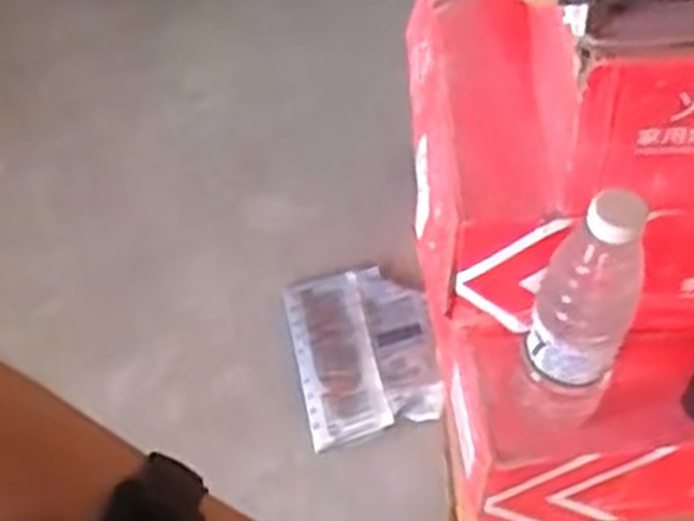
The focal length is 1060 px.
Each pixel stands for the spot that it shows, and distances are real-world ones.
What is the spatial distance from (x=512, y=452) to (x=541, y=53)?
302 mm

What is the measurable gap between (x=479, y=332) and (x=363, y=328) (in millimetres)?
812

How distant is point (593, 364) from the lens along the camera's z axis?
2.202 feet

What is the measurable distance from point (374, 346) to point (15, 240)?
777 mm

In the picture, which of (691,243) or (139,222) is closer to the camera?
(691,243)

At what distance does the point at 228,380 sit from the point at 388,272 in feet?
1.009

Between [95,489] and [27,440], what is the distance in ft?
0.104

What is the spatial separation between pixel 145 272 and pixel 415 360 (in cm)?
57.8

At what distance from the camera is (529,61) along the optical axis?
2.629 feet

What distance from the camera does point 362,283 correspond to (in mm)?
1682

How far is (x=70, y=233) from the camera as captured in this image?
1909 millimetres

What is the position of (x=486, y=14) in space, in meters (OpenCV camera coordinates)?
(0.110, -0.194, 0.851)

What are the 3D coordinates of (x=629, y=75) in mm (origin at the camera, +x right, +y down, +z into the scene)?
(157, -103, 603)

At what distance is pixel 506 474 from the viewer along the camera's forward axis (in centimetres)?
76.5

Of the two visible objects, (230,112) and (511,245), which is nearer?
(511,245)

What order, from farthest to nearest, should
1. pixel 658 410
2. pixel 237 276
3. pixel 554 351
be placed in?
pixel 237 276 → pixel 658 410 → pixel 554 351

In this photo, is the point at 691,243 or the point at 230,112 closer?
the point at 691,243

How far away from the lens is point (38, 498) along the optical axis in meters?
0.385

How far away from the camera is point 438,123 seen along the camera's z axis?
795 millimetres

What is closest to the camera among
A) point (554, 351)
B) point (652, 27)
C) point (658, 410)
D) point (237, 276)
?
point (652, 27)

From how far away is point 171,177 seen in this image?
1.870 m

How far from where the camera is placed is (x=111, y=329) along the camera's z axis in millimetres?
1819

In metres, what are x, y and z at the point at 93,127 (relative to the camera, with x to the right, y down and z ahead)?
(-0.464, -0.243, 1.924)
